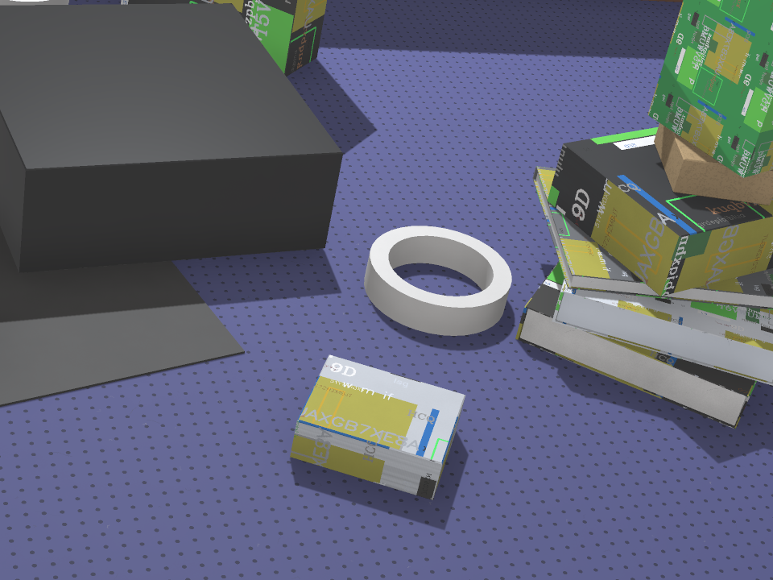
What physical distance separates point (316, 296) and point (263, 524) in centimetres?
23.8

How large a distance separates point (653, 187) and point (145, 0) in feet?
1.786

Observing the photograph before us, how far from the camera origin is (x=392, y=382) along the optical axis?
3.196 ft

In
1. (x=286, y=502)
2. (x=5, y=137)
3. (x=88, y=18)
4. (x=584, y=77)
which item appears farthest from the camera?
(x=584, y=77)

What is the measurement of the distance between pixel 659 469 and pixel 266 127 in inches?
14.22

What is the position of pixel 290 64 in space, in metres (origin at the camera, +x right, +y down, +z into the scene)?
(-0.083, -0.195, 1.356)

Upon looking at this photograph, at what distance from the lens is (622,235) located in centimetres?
106.5

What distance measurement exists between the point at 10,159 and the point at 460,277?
0.330 m

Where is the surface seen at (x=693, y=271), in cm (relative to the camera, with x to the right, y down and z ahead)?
(20.6, -1.2, 105.1)

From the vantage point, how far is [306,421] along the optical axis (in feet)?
3.040

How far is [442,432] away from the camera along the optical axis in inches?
37.06

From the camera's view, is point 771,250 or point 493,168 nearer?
point 771,250

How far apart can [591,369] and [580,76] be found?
47.2 cm

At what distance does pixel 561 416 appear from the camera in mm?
1026

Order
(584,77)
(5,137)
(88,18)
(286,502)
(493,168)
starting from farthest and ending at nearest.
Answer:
1. (584,77)
2. (493,168)
3. (88,18)
4. (5,137)
5. (286,502)

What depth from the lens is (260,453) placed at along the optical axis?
3.088 ft

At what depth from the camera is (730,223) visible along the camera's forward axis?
1046 mm

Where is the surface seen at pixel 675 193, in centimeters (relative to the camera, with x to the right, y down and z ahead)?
(19.7, -6.6, 106.6)

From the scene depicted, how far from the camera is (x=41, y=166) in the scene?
39.65 inches

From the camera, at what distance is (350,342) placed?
1052 mm

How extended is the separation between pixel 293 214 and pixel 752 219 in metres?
0.317

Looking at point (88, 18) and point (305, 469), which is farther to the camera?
point (88, 18)

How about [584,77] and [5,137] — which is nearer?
[5,137]
